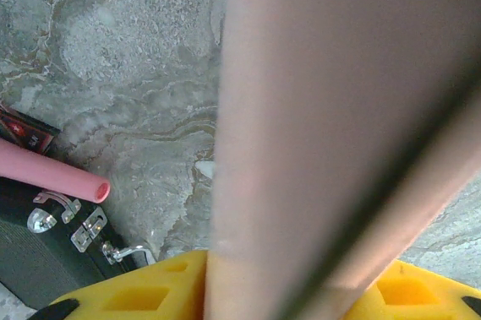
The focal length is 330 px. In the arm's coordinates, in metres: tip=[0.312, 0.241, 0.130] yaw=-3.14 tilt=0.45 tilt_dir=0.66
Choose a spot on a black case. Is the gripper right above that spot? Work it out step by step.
Black case: at (36, 270)
Where the gripper would land: (344, 69)
Offset right in the image ≈ -0.287 m
Offset up in the image ≈ -0.256 m
Image right, in the arm's axes = (cos(yaw), sin(yaw)) = (cos(-3.14), sin(-3.14)) = (-1.000, -0.002)
Image up, in the arm's axes = (-sin(yaw), cos(yaw)) = (0.002, -1.000)
Move = offset right × image right + offset up × image up = -0.287 × (-1.000, -0.002) + (-0.256) × (0.002, -1.000) = (0.286, 0.257) m
Goal = tip + move = (0.312, 0.241) + (0.286, 0.257) = (0.598, 0.498) m
Distance to move = √(0.286² + 0.257²) = 0.385 m
Lined up (within 0.02 m)? 0.385 ≥ 0.02, so no
